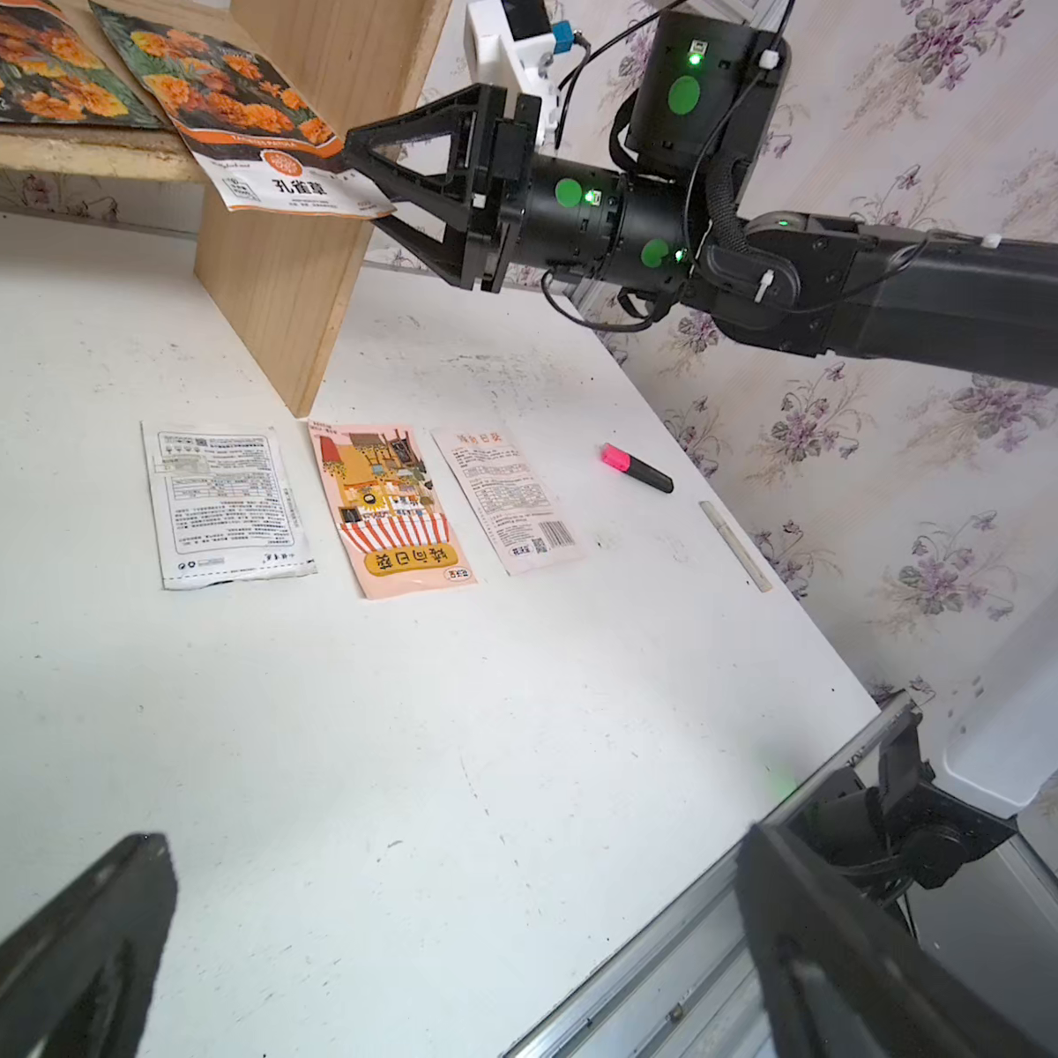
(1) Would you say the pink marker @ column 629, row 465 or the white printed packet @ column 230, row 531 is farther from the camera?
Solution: The pink marker is more distant.
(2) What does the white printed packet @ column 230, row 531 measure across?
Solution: Around 10.1 cm across.
